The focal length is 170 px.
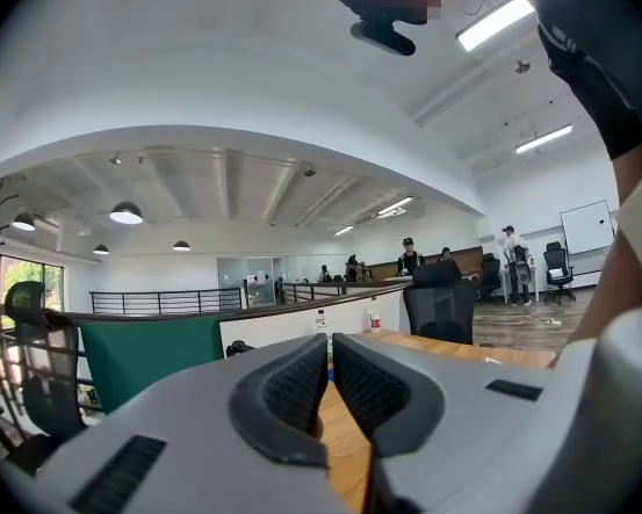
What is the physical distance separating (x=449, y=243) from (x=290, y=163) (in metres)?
4.363

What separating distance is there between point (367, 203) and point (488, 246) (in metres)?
3.496

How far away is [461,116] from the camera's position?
6.039 feet

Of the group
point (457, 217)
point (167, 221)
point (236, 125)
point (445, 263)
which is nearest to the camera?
point (236, 125)

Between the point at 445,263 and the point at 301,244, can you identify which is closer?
the point at 445,263

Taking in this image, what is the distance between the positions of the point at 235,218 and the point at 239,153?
2.901 m

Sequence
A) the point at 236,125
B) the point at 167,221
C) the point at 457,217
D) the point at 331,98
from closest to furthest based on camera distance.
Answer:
the point at 236,125 < the point at 331,98 < the point at 457,217 < the point at 167,221

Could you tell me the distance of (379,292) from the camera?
3.936 ft

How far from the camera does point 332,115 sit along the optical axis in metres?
1.304

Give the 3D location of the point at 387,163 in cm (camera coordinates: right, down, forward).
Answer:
(64.6, -92.3, 152.4)

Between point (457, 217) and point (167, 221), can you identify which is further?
point (167, 221)

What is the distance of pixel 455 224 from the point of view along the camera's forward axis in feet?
12.676

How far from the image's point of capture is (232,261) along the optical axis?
5266 millimetres

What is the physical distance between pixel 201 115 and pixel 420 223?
17.225ft

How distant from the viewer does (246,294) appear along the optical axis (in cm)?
517.4

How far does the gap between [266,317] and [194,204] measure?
17.009 ft

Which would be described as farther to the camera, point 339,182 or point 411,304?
point 339,182

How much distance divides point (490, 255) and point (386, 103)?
3986mm

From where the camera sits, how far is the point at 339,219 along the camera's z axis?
5884mm

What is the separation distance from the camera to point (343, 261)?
5646mm

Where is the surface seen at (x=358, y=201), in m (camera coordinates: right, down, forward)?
(1.091, -1.644, 4.945)

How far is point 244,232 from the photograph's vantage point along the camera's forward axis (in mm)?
5398

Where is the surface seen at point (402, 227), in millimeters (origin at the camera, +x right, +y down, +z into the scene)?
(2472, -877, 4988)
